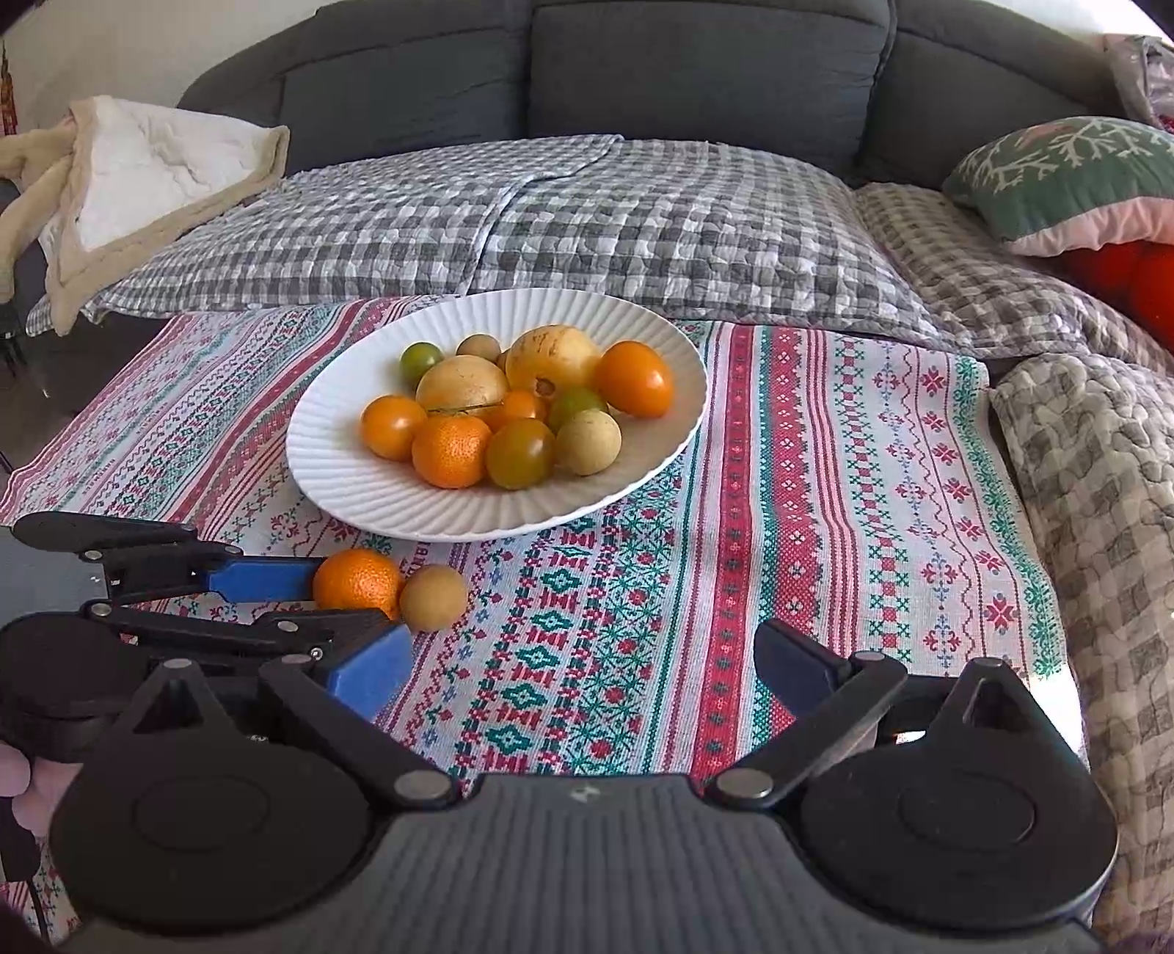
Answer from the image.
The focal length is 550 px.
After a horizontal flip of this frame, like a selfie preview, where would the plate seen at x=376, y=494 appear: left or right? Right.
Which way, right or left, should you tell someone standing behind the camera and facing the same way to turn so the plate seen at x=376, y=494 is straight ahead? Left.
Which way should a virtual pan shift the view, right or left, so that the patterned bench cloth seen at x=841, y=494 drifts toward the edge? Left.
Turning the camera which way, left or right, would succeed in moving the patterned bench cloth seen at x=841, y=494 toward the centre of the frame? Right.
